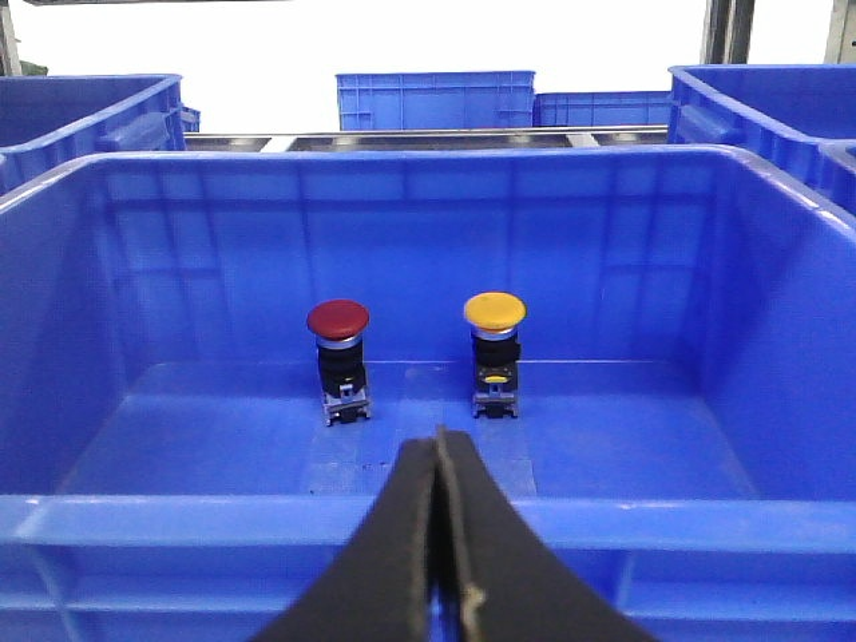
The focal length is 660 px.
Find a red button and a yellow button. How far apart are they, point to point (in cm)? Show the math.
Red button: pixel (337, 320), depth: about 40.9 cm
Yellow button: pixel (491, 310), depth: about 40.9 cm
Difference in the image plane: about 9.6 cm
Depth difference = 40.9 - 40.9 = 0.0 cm
Straight-line distance = sqrt(difference in the image plane^2 + depth difference^2) = sqrt(9.6^2 + 0.0^2) = 9.6 cm
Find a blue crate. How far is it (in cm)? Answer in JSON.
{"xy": [117, 487], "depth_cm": 38.9}
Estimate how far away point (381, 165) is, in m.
0.424
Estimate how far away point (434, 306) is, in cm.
47.1
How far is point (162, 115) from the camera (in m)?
0.671
